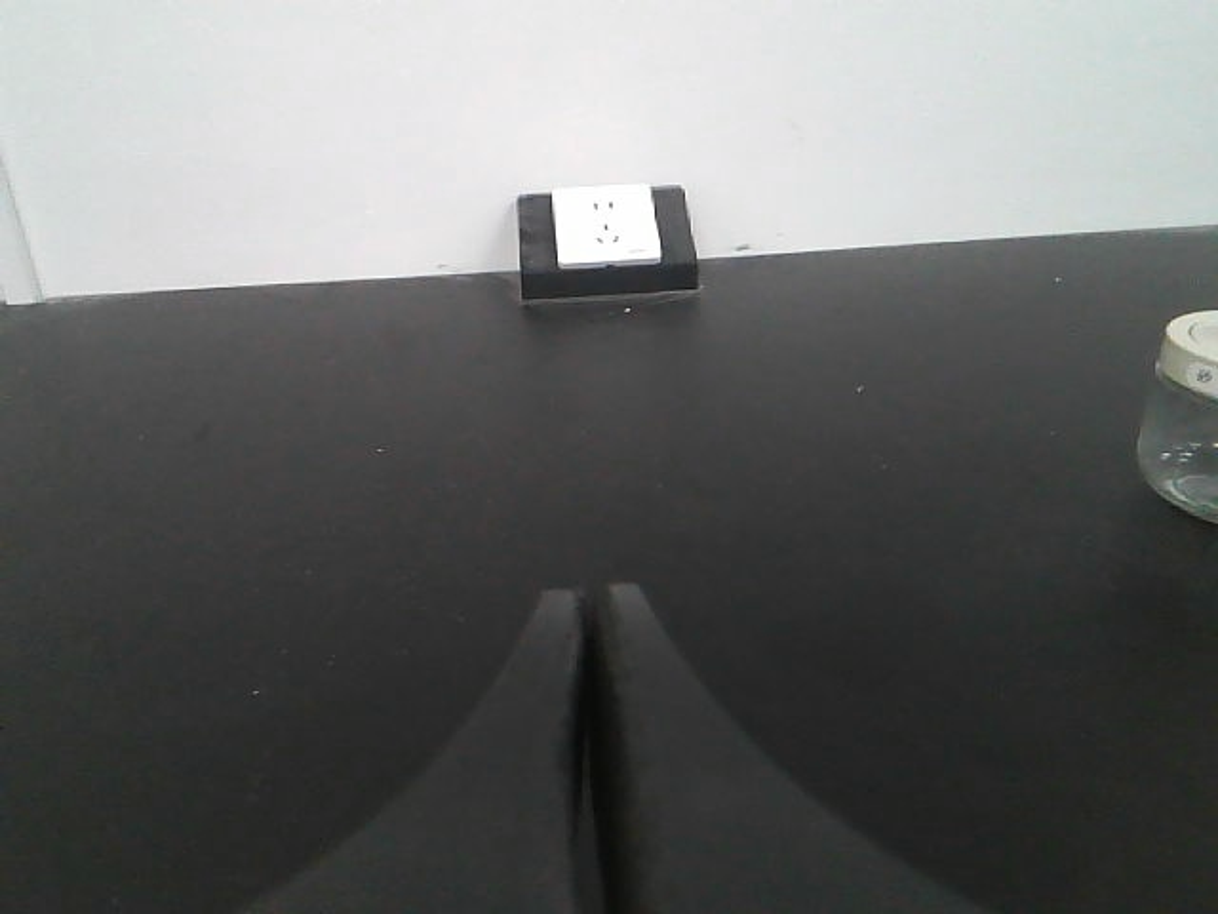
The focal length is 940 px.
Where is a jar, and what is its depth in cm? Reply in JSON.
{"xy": [1177, 442], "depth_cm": 42.7}
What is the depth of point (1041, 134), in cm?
82.3
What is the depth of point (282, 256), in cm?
82.2
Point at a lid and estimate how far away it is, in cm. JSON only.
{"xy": [1190, 337], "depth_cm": 41.9}
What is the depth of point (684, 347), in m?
0.660
